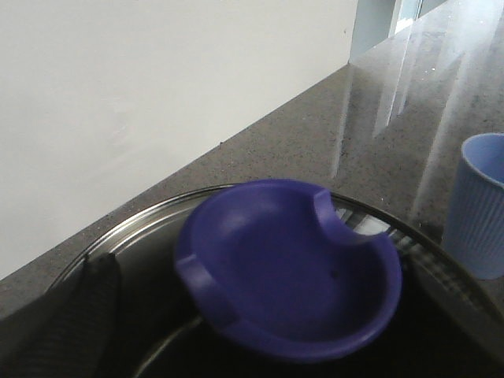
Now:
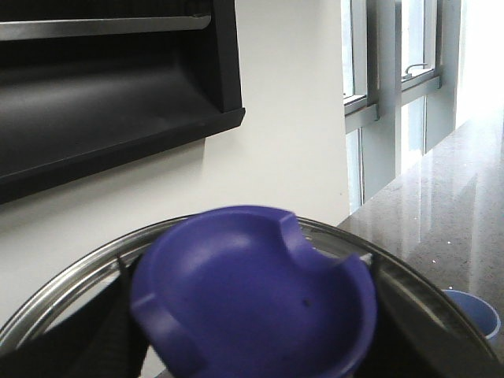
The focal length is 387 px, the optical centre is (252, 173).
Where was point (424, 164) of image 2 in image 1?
[435, 18]
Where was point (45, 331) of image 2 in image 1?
on the gripper
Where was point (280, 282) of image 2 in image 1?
moved
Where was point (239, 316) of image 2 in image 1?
moved
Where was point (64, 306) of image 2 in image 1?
on the gripper
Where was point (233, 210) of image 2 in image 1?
moved
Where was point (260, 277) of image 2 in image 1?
moved
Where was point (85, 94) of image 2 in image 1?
out of view
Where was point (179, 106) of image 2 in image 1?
out of view
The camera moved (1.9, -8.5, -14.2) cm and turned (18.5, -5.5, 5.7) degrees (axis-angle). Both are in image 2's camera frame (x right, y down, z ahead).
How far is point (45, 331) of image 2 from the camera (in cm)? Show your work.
In image 1: it moves with the camera, so can't triangulate
Depth by eye ≈ 7.1 cm
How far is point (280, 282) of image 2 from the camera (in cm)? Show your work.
In image 1: it moved, so can't triangulate
Depth by eye ≈ 10.8 cm
